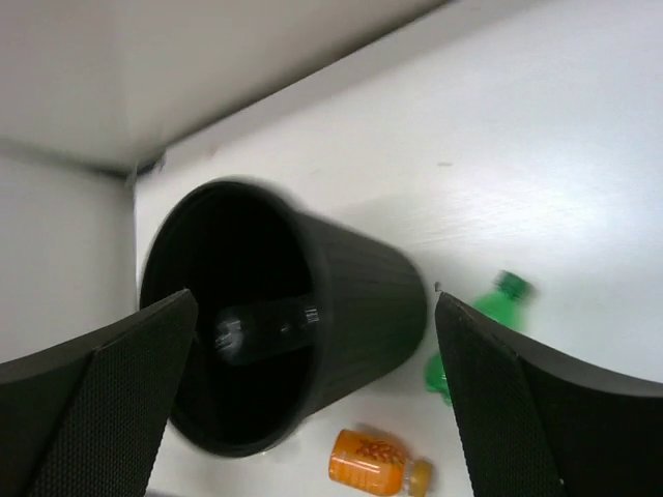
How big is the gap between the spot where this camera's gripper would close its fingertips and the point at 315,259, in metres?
0.142

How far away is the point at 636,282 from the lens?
400 mm

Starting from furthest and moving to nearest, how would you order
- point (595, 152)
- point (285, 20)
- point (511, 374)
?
point (285, 20), point (595, 152), point (511, 374)

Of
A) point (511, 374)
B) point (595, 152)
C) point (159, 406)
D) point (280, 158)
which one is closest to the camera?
point (511, 374)

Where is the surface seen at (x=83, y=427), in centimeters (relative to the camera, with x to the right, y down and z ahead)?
(-5.2, 3.6, 8.4)

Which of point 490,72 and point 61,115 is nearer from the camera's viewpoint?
point 490,72

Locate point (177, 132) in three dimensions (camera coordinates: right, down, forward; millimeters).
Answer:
(-314, -250, 821)

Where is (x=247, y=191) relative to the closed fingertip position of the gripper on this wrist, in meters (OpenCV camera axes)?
(-0.064, -0.070, 0.189)

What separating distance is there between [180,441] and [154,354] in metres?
0.774

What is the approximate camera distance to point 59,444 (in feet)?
0.252

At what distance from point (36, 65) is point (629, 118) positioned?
2.504 feet

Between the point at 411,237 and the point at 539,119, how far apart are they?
0.203 metres

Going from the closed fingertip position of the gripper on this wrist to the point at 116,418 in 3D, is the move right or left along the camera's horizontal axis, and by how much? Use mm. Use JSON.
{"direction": "left", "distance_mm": 46}

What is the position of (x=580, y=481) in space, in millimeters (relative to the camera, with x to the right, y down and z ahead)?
(42, 38, 67)

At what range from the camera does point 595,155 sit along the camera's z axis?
1.406ft

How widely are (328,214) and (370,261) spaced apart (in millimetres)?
242

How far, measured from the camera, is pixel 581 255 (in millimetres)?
429

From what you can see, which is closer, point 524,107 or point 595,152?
point 595,152

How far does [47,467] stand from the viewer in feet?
0.244

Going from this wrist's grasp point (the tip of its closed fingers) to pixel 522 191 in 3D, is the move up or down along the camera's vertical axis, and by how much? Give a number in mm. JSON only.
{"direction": "up", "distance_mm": 90}

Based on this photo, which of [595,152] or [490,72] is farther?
[490,72]

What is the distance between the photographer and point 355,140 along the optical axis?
1.968 ft

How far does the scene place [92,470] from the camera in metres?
0.088

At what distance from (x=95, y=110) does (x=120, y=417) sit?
2.514ft

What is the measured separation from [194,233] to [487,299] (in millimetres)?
321

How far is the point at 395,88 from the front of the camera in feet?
1.868

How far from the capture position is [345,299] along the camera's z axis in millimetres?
313
